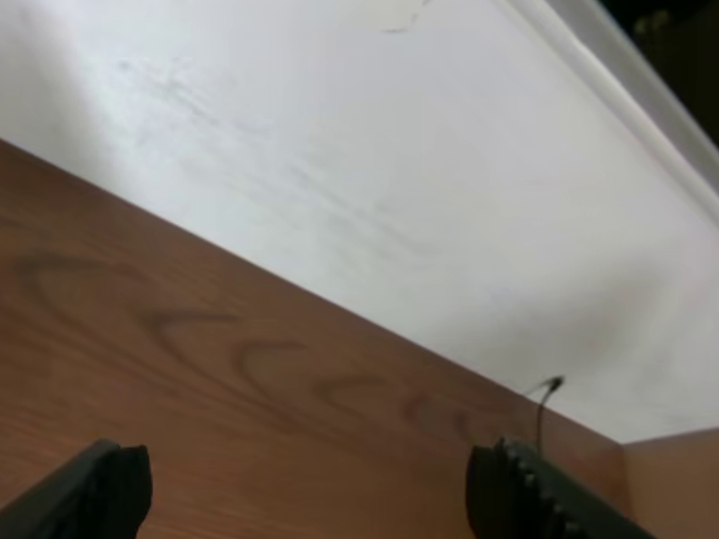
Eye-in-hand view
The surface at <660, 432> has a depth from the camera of 101 centimeters.
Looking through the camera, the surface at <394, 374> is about 70 centimeters away.
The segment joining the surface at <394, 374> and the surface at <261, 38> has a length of 44 centimeters.
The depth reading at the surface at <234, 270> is 59 centimeters.
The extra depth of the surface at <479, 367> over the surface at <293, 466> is 26 centimeters.
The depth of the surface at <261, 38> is 38 centimeters.
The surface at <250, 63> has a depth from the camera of 40 centimeters.
